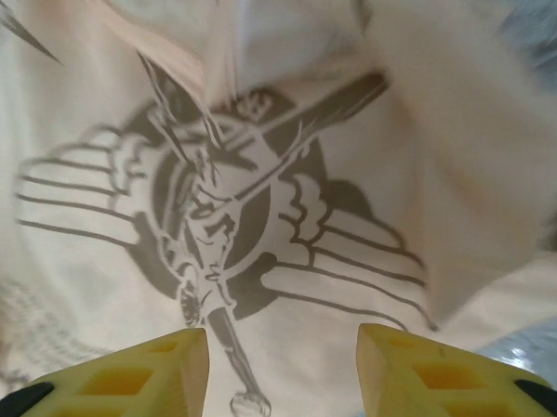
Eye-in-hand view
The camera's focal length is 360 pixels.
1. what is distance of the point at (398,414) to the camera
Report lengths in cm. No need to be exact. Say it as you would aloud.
six centimetres
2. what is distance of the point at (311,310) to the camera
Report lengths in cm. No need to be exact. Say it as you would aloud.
thirteen centimetres
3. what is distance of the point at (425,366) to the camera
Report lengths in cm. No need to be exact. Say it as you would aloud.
seven centimetres
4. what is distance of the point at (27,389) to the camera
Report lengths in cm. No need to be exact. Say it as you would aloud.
six centimetres
